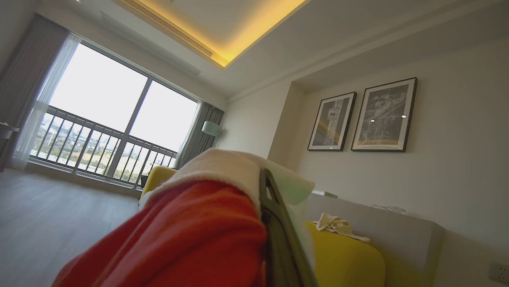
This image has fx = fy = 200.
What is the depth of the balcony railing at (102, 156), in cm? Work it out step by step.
True span ~ 71.4 cm
Edge pixels: (96, 175), (113, 129)
Span in the image = sqrt((113 - 96)**2 + (175 - 129)**2) = 49 px
Depth = focal length * true span / span in the image = 200 * 71.4 / 49 = 291.4 cm
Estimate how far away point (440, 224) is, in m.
1.001
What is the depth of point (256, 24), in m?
2.122
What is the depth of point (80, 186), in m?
2.565
